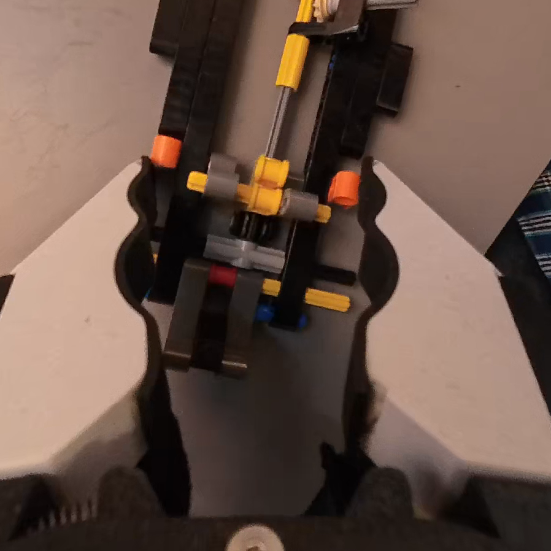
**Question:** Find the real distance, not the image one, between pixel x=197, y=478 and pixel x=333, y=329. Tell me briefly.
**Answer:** approx 63 millimetres

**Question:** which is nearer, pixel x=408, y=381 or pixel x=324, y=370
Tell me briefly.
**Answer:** pixel x=408, y=381

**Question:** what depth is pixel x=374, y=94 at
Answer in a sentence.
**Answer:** The camera is 149 millimetres from pixel x=374, y=94.

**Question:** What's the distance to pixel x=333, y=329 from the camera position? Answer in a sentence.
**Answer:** Its depth is about 165 millimetres.

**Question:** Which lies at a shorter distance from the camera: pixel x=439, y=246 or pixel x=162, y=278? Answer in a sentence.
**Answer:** That would be pixel x=439, y=246.

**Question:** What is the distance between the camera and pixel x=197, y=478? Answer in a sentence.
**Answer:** The depth is 163 millimetres.

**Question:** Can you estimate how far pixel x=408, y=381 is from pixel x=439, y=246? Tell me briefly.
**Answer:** Somewhere around 35 millimetres.

